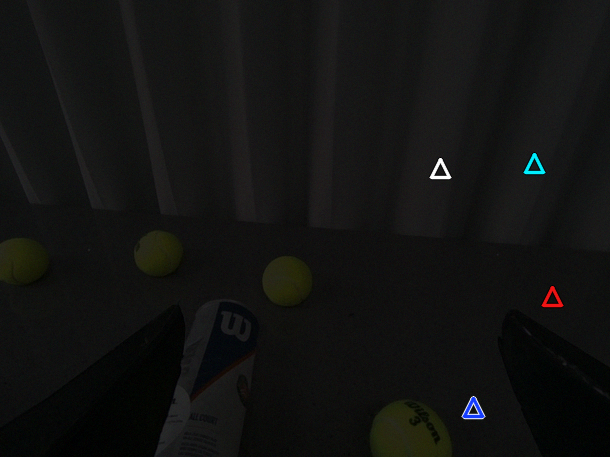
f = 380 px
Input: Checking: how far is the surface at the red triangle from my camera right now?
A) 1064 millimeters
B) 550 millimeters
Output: B)
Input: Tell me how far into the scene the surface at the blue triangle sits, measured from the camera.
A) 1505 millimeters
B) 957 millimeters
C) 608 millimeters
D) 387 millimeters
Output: D)
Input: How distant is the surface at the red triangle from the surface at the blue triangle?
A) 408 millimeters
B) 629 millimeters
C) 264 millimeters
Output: C)
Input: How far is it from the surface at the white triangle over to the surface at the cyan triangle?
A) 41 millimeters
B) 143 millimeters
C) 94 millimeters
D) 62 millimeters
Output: B)
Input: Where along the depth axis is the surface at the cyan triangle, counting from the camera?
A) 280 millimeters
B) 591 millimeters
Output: B)
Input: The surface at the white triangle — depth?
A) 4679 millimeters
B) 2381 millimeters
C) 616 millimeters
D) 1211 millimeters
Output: C)
